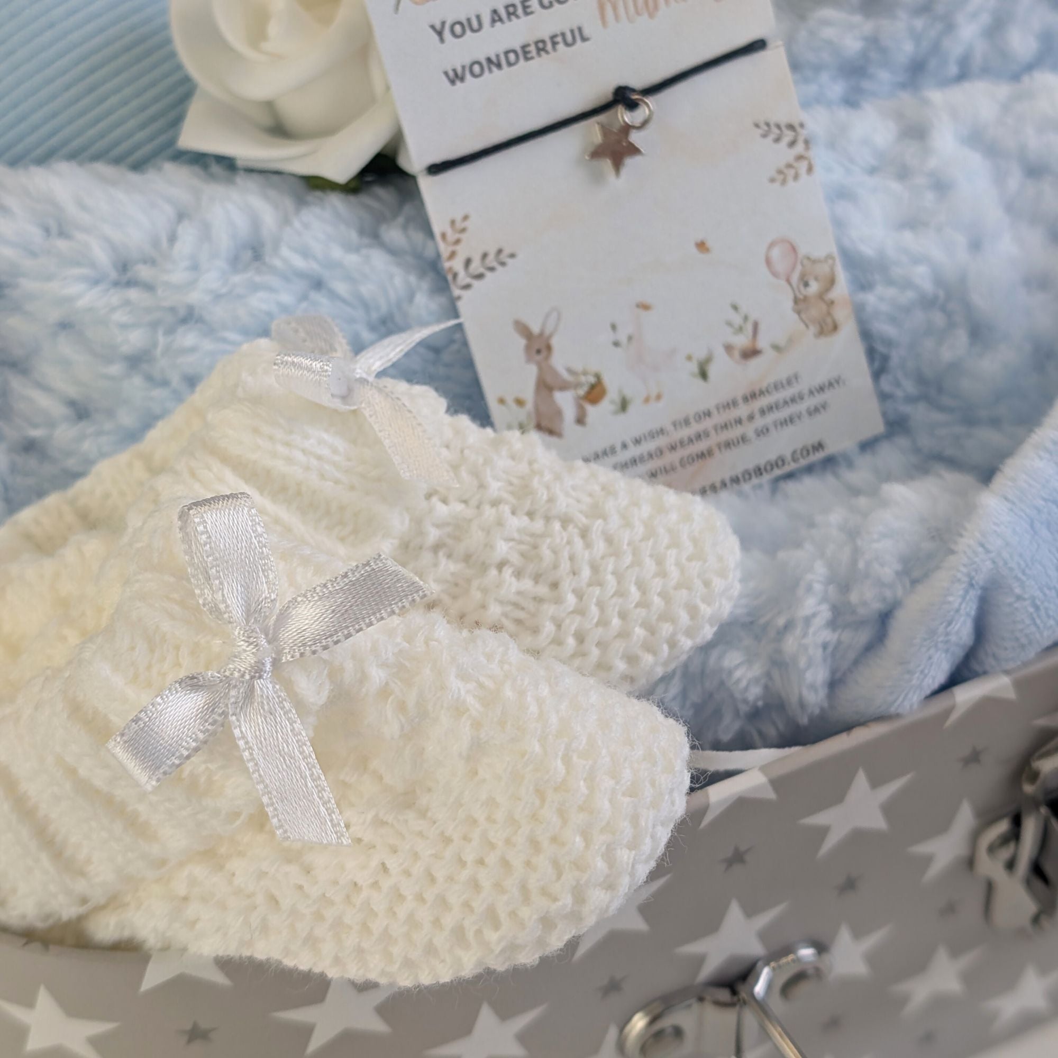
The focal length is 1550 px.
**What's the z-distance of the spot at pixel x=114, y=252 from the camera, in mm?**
280 mm

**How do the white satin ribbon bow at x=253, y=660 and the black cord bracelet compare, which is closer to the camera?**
the white satin ribbon bow

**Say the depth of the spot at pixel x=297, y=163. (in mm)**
291 mm

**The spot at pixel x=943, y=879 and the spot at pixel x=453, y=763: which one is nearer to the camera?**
the spot at pixel x=453, y=763

